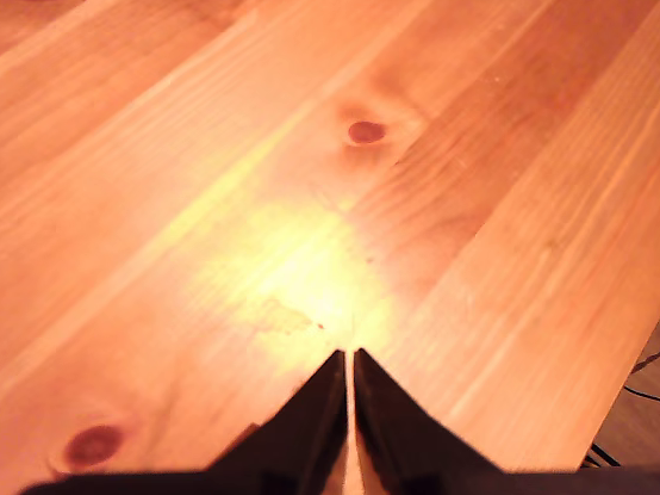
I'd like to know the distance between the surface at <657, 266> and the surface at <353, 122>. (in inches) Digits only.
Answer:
6.1
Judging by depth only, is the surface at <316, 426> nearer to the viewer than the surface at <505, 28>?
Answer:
Yes.
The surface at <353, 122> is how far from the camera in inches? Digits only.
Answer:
9.3
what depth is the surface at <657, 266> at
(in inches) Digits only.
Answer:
9.7
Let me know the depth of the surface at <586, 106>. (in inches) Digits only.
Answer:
10.6
